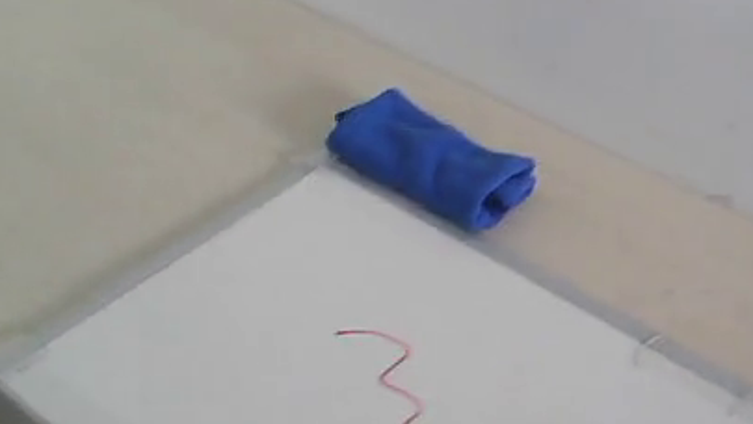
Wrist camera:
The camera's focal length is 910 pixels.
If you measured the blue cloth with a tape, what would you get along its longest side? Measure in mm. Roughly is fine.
154
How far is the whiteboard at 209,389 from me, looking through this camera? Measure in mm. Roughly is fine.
540
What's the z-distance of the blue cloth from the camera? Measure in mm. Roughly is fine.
659
